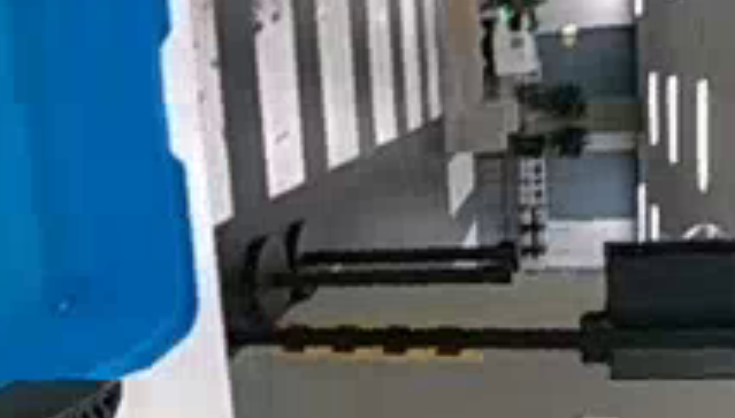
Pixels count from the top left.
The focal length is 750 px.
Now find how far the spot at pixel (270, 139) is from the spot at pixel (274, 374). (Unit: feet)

2.9 ft

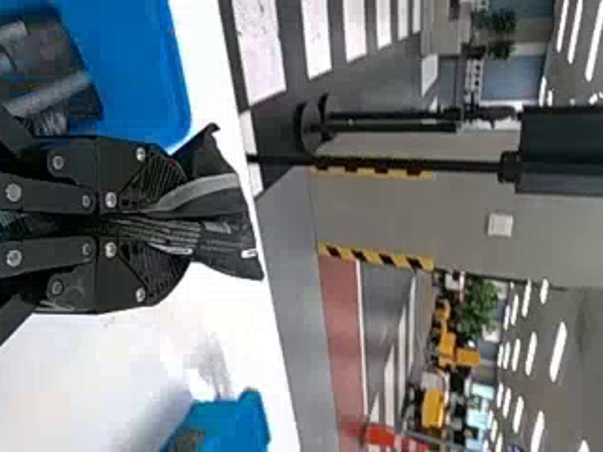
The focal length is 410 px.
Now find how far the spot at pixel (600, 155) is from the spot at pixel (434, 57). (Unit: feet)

20.8 ft

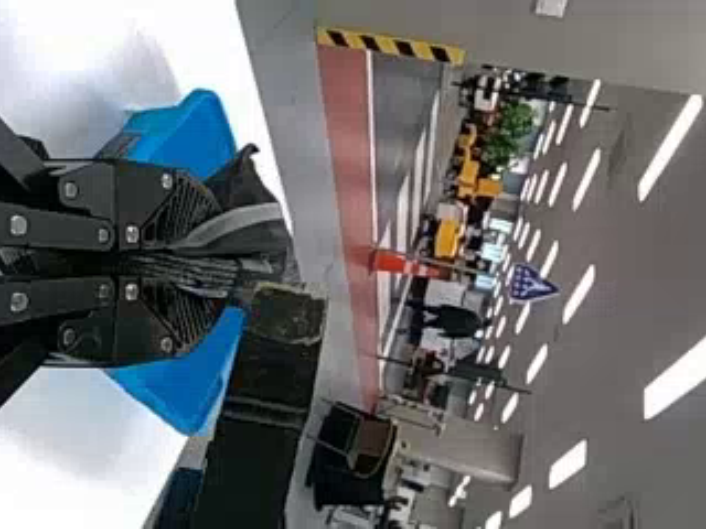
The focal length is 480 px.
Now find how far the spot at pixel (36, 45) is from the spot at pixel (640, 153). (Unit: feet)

19.3 ft

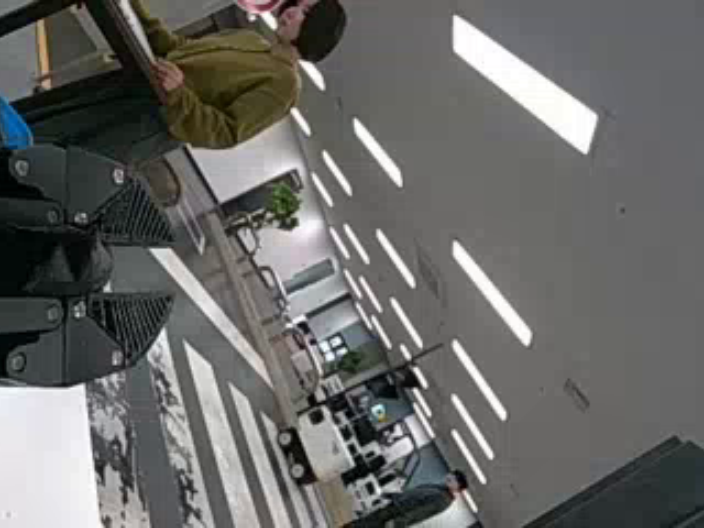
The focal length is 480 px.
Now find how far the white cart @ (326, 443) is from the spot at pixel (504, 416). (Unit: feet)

7.9 ft

